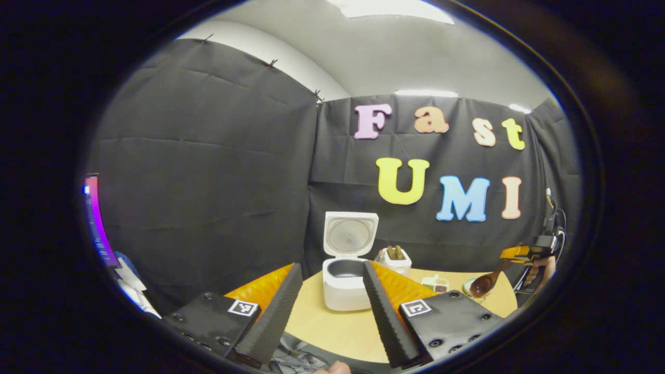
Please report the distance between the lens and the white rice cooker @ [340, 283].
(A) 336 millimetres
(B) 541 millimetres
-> (B)
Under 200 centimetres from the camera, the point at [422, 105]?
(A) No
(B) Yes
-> (B)
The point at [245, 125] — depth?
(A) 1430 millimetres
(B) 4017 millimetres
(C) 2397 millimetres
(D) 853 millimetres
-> (D)
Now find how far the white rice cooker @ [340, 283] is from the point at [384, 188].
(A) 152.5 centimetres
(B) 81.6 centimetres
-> (B)
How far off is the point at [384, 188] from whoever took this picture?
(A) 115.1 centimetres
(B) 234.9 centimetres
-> (A)
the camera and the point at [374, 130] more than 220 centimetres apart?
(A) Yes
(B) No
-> (B)
